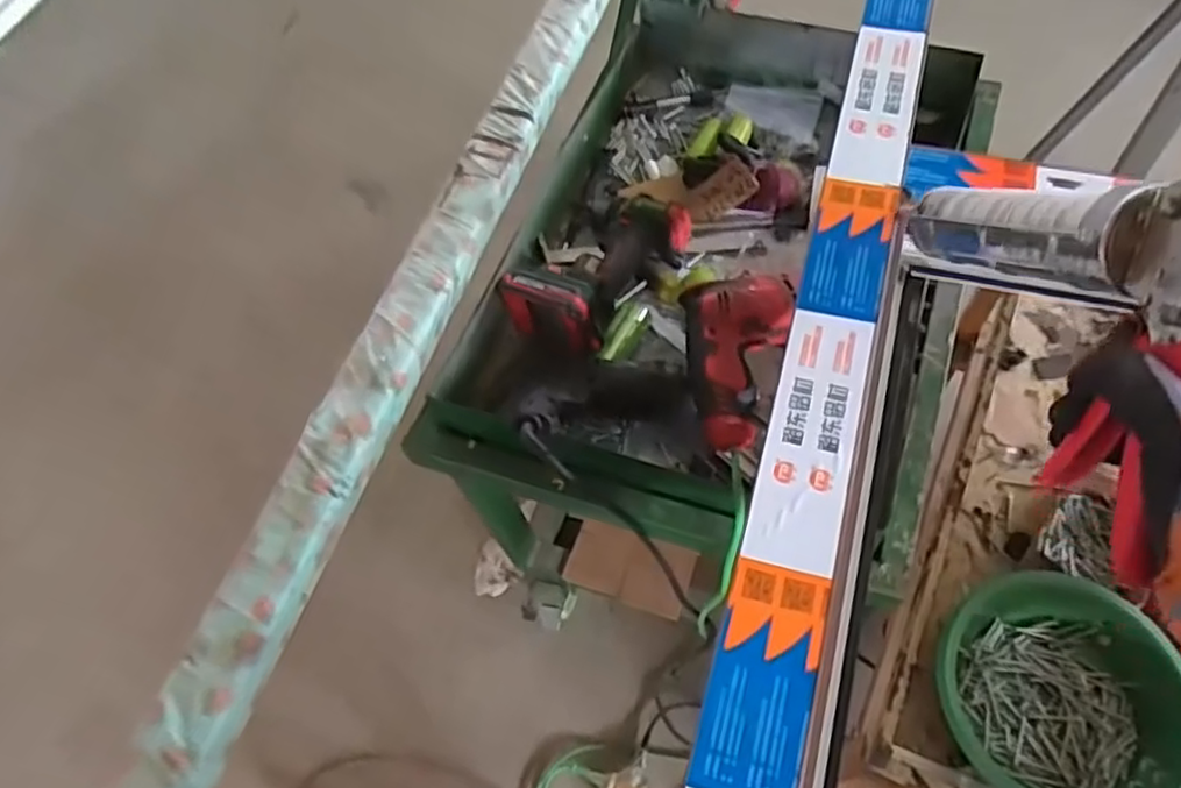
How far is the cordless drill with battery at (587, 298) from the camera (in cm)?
87.2
